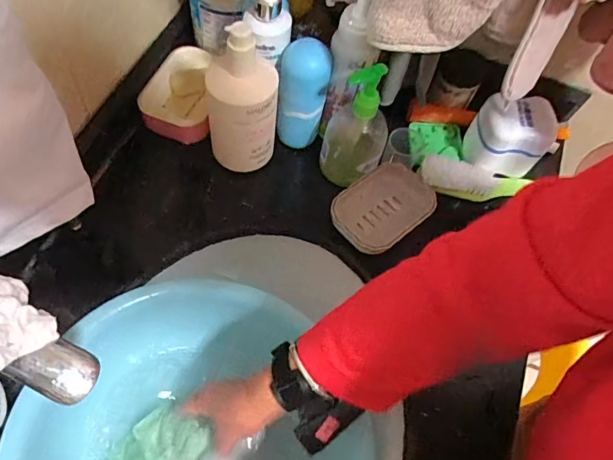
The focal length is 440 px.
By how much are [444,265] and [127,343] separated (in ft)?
1.25

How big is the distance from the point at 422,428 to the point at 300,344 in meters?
0.16

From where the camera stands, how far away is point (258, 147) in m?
0.51

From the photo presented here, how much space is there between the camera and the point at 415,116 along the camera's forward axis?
594 millimetres

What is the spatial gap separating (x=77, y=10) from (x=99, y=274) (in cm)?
27.3

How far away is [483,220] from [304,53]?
0.882 feet

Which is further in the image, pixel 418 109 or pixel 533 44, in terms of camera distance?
pixel 418 109

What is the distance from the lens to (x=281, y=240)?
52.0 centimetres

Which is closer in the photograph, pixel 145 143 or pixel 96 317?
pixel 96 317

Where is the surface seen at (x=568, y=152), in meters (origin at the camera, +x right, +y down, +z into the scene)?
(0.372, -0.106, 0.682)

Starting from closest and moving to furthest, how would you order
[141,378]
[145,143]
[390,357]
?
[390,357] < [141,378] < [145,143]

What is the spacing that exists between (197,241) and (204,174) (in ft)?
0.29

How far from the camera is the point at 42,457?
1.327 ft

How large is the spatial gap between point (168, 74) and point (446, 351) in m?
0.47

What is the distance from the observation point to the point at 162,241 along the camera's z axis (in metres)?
0.49

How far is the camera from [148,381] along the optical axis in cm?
50.2

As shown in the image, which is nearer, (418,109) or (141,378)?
(141,378)

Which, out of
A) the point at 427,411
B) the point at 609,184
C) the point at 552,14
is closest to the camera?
the point at 609,184

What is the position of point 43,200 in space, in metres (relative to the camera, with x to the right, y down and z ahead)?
(-0.237, -0.026, 0.377)

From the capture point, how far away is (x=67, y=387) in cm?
30.4

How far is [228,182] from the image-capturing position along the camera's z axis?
21.01 inches

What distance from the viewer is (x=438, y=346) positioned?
326mm

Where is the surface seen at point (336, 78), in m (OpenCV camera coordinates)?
(0.031, -0.165, 0.509)
